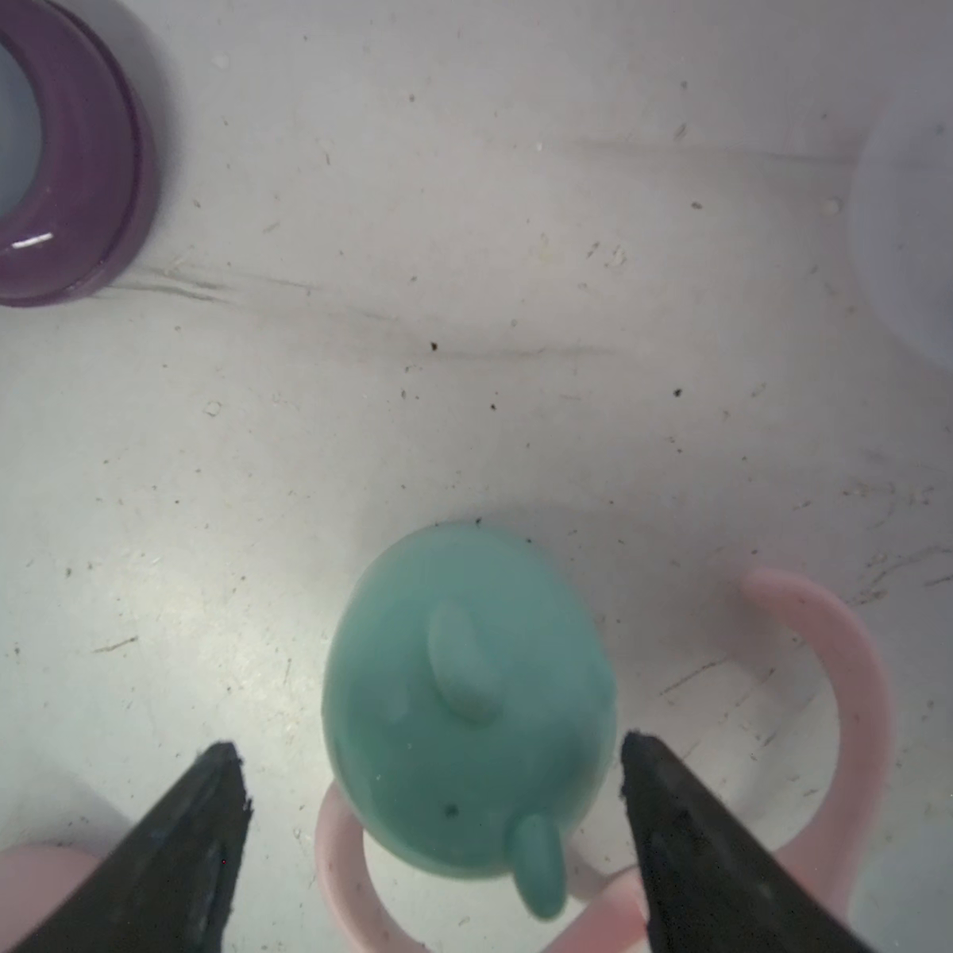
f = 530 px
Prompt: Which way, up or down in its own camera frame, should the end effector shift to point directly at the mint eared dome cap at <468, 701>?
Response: Up

